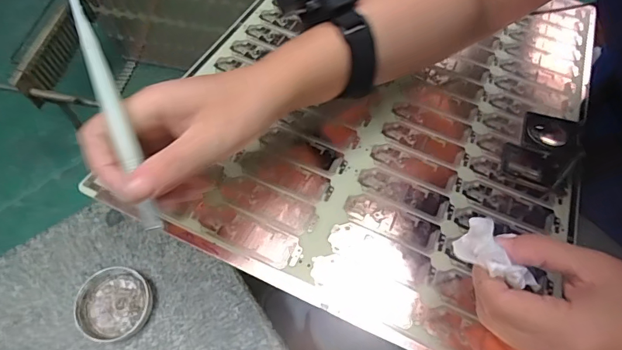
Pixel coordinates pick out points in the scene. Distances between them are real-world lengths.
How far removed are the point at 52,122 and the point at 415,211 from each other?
3.251 feet

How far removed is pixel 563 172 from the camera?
1.087ft

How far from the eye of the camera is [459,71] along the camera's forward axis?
43.7 cm

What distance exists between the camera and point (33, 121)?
98.7 cm

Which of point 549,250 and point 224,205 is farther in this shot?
point 224,205

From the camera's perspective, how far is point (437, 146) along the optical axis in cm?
37.3

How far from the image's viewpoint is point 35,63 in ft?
2.642

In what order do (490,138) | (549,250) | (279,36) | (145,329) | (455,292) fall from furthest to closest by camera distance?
1. (279,36)
2. (490,138)
3. (145,329)
4. (455,292)
5. (549,250)

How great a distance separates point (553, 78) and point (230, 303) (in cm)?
40.1

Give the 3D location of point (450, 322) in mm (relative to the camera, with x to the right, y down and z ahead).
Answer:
(95, 100, 283)

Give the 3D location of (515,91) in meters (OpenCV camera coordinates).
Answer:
(0.208, -0.085, 0.425)

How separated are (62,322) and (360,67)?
315 mm

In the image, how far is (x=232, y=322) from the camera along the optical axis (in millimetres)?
342

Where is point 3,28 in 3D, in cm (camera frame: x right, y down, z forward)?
(-83.1, -39.4, 112.5)

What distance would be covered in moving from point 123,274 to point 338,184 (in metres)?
0.197

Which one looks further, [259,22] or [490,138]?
[259,22]

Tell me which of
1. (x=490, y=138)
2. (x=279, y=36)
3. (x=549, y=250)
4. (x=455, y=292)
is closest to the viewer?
(x=549, y=250)

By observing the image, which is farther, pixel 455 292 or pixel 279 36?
pixel 279 36

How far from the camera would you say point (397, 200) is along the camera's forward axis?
0.335 metres

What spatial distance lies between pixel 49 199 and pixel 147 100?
2.901 feet

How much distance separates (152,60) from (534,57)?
89.6cm

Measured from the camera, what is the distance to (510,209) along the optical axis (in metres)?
0.340

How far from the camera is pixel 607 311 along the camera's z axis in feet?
0.723
